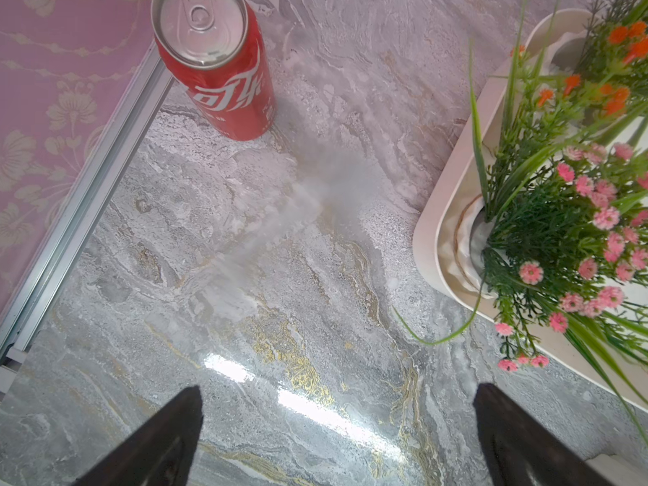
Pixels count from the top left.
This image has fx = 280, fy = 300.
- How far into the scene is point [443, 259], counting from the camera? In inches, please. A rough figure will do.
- Estimated at 9 in.
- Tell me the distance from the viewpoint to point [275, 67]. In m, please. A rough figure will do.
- Approximately 0.28 m.
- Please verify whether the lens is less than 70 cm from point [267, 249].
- yes
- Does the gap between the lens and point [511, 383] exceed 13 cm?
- yes
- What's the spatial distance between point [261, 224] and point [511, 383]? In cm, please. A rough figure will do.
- Roughly 31 cm.
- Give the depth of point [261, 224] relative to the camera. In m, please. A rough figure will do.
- Approximately 0.28 m.
